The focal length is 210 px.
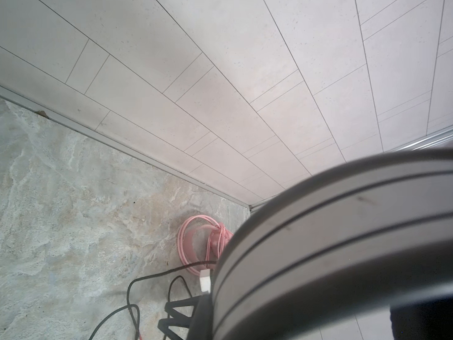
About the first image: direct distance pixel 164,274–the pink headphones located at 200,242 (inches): 7.0
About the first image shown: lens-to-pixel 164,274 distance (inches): 20.4
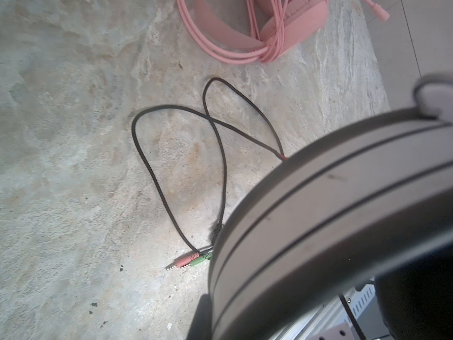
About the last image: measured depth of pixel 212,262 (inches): 3.1
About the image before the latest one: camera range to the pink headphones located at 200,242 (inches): 26.5
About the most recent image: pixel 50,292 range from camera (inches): 8.5
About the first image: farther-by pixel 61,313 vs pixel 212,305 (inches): 10.0
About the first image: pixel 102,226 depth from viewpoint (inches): 17.4
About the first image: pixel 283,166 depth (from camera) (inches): 32.5
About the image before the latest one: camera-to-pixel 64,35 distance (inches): 14.4
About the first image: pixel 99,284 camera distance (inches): 15.4
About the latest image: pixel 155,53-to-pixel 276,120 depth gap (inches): 3.8
